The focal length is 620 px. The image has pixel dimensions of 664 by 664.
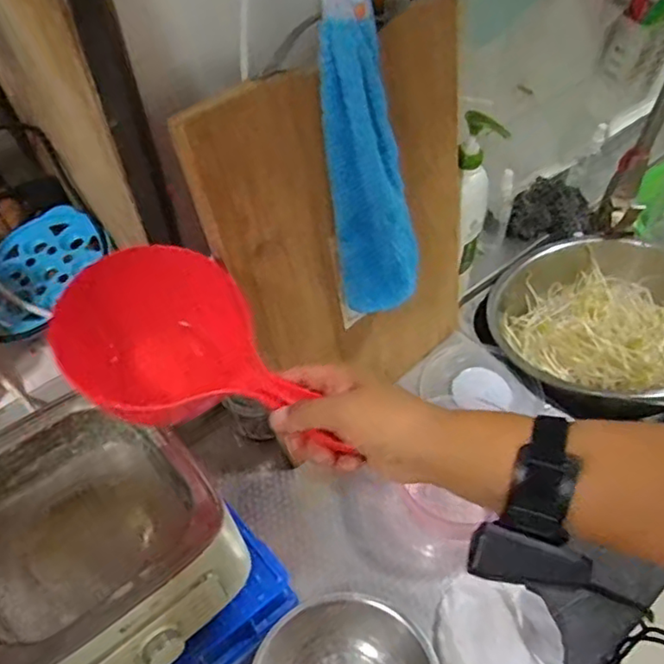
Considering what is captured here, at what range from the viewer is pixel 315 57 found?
544 millimetres

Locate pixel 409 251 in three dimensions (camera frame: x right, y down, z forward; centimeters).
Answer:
(8.5, -8.5, 67.2)

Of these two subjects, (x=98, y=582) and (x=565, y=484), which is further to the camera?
(x=98, y=582)

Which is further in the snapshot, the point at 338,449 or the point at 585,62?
the point at 585,62

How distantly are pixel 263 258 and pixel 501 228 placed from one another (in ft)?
1.67

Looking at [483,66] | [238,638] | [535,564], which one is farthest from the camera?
[483,66]

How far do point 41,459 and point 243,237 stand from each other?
295mm

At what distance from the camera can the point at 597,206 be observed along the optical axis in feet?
3.31

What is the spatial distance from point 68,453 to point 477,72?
68.0 cm

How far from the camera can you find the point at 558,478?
35.6cm

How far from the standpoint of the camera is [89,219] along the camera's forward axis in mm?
693

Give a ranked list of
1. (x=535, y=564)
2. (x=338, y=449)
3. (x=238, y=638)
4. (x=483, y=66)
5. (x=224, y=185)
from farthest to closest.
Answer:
(x=483, y=66)
(x=238, y=638)
(x=224, y=185)
(x=338, y=449)
(x=535, y=564)

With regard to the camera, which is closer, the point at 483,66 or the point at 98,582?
the point at 98,582

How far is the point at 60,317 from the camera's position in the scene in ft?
1.57

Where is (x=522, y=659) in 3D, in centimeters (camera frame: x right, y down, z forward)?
(20.1, 34.4, 61.3)

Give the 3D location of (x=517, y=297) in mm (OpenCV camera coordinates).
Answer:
(301, -53, 990)

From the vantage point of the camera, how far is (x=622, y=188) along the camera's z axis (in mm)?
957

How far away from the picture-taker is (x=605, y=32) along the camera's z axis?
0.88 m

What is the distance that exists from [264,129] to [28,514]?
425 millimetres

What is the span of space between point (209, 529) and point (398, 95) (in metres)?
0.47

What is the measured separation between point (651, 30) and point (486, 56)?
0.25 metres

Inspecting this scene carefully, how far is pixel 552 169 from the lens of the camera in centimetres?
102.6

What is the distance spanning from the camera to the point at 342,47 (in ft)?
1.72
